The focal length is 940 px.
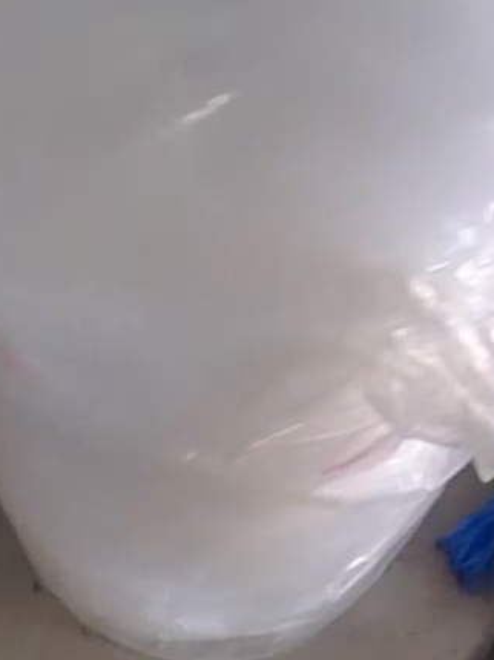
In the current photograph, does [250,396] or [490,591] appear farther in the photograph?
[490,591]

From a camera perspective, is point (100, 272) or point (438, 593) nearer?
point (100, 272)

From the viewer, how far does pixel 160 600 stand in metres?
1.308

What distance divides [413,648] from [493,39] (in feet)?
3.000

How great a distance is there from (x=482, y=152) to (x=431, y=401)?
319mm

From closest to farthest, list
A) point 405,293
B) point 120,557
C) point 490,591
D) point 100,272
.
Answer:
point 405,293, point 100,272, point 120,557, point 490,591

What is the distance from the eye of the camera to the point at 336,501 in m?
1.097

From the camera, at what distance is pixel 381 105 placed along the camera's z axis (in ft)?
3.415

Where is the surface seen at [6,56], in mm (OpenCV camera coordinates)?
(-285, -319, 1137)

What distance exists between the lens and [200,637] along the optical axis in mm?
1410

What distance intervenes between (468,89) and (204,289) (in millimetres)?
344

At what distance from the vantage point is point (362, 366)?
876 mm

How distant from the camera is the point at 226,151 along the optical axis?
0.985m

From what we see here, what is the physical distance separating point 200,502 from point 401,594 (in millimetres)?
602

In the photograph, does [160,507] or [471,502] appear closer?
[160,507]

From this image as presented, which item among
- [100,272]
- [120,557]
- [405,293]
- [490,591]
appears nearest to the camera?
[405,293]

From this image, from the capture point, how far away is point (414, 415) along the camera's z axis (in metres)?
0.913

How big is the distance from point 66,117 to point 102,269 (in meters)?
0.202

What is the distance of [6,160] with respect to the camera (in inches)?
43.72

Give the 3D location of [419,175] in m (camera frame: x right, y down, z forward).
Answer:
(0.180, -0.159, 1.062)

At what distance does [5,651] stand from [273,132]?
3.232 ft

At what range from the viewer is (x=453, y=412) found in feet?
3.012

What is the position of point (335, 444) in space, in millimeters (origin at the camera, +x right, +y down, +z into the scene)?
(91, 120, 983)
